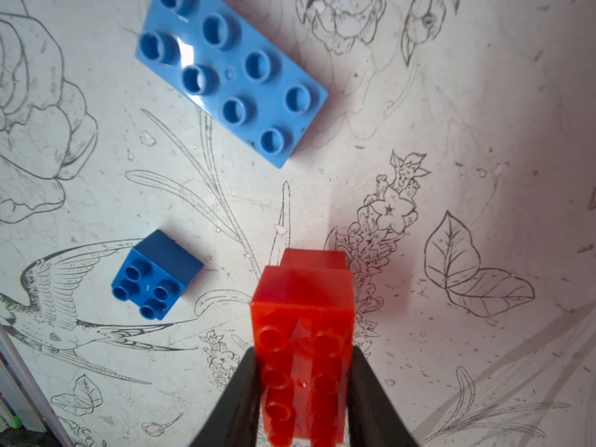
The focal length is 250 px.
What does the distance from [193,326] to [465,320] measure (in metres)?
0.163

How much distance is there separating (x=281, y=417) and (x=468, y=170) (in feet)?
0.383

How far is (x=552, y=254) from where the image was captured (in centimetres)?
11.6

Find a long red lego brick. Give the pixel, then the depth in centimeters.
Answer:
[302,310], 7.5 centimeters

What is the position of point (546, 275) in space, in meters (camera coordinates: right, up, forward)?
(0.121, -0.024, 0.121)

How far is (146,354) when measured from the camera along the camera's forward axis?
0.185m

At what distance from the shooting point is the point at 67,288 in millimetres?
169

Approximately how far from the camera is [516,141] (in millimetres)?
100

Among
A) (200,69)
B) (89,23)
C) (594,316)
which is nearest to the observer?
(200,69)

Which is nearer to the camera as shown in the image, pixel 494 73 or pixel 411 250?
pixel 494 73

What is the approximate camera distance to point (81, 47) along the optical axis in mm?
108

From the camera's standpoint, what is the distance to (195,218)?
0.441ft

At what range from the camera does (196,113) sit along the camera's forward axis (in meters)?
0.113

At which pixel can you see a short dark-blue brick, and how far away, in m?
[156,273], 0.128 m

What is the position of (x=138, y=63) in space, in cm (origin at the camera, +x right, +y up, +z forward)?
(-6.8, 6.4, 10.7)

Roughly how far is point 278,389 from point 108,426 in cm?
25.2

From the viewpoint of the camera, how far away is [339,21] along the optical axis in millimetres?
92

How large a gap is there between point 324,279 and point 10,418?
36.6cm

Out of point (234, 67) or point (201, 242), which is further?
point (201, 242)

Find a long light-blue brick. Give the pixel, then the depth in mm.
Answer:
(229,77), 87 mm
